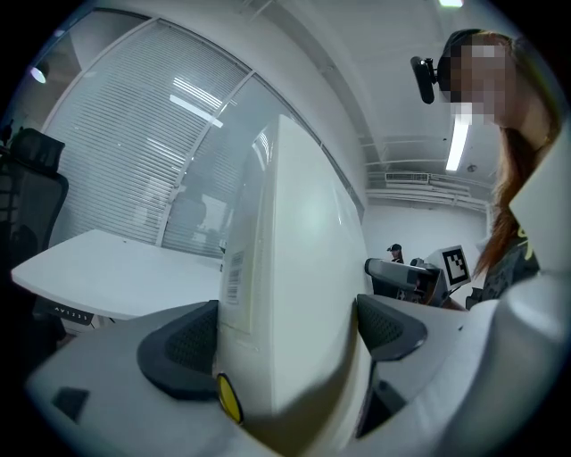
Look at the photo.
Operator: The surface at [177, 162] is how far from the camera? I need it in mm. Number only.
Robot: 601
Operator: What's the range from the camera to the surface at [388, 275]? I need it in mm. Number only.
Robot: 139
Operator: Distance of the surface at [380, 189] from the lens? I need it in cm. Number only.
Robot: 265.4
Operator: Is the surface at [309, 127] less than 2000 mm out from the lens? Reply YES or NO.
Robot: YES
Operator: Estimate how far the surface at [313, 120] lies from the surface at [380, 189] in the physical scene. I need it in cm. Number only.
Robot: 229.0
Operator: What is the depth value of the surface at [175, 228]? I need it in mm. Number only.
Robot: 660
